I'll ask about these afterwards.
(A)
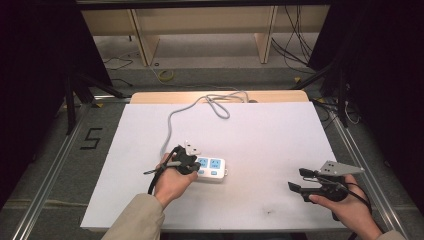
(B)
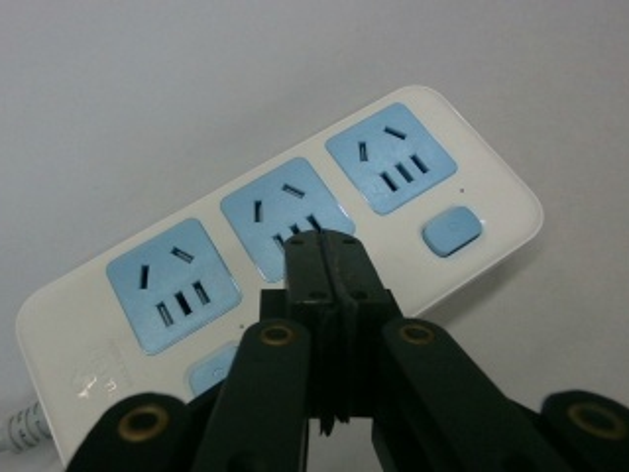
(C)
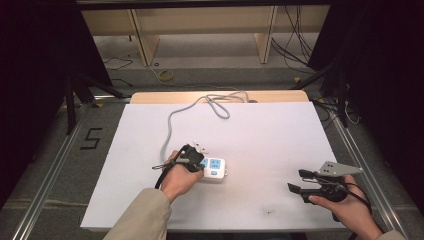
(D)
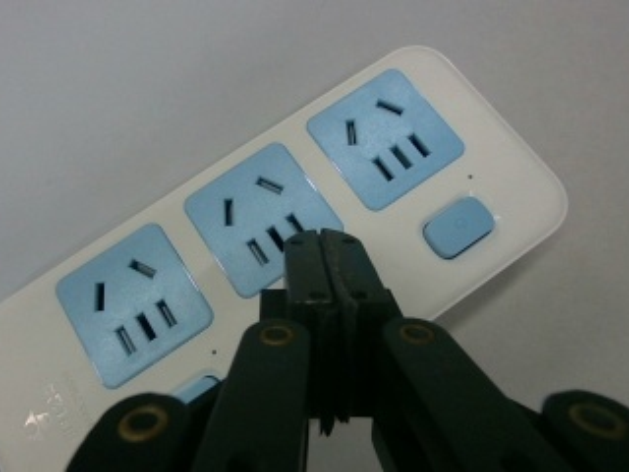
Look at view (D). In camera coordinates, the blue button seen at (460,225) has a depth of 114mm.
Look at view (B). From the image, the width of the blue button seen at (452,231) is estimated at 13mm.
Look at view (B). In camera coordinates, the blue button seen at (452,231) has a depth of 136mm.
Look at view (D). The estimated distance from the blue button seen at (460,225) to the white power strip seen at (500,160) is 23mm.
